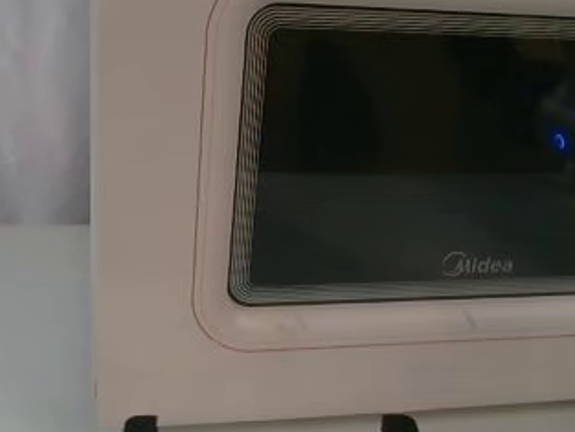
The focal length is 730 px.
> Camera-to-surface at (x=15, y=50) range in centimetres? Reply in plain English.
The distance between the lens and the surface at (x=15, y=50) is 54.4 cm.
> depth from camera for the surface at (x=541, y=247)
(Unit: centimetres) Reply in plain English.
In camera coordinates, the surface at (x=541, y=247) has a depth of 33.6 cm.
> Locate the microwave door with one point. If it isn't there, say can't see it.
(x=169, y=120)
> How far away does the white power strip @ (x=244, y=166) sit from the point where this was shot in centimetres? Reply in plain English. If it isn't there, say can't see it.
can't see it
